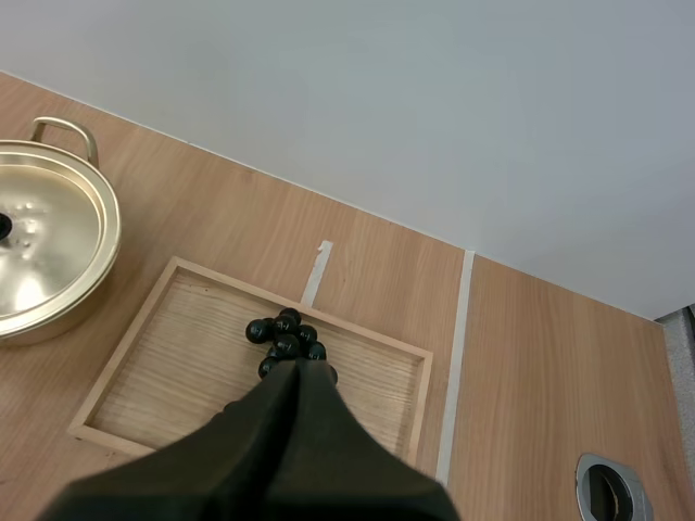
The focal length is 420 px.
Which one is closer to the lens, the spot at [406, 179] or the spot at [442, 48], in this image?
spot at [442, 48]
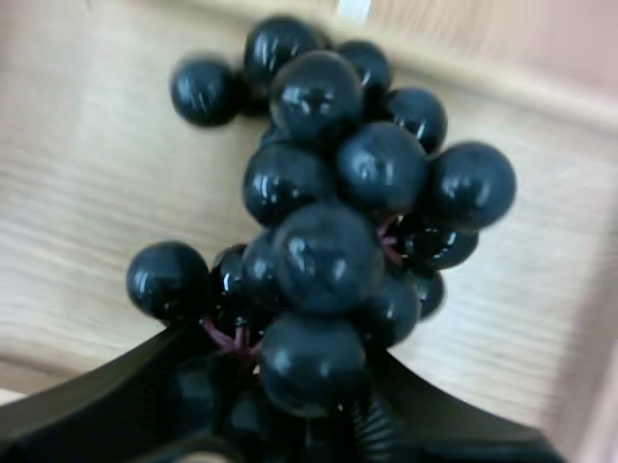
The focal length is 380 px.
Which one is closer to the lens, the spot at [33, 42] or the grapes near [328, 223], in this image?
grapes near [328, 223]
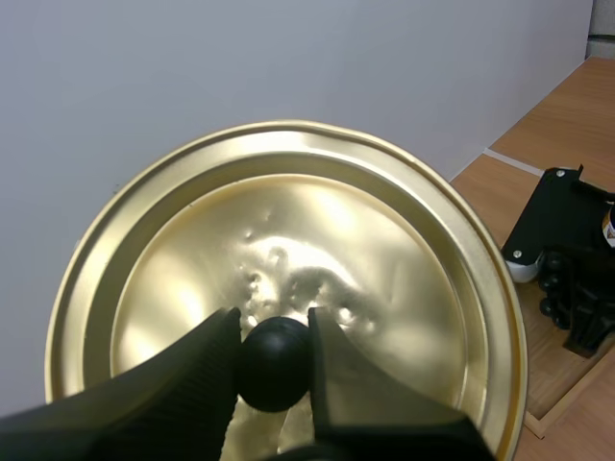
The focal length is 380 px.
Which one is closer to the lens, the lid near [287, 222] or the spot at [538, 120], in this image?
lid near [287, 222]
